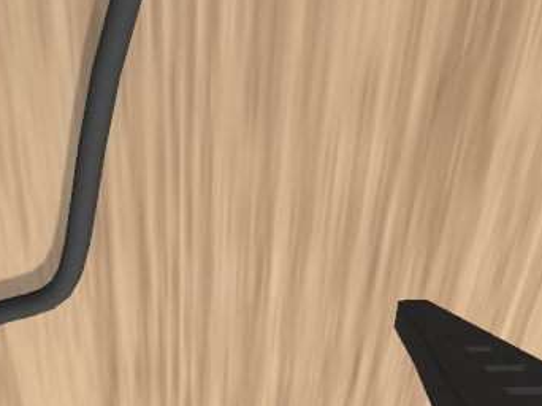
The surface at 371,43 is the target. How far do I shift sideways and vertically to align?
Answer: right: 1.8 inches, up: 1.4 inches
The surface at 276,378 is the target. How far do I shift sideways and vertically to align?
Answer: right: 1.2 inches, down: 2.6 inches
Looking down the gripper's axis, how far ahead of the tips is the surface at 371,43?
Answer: 2.2 inches
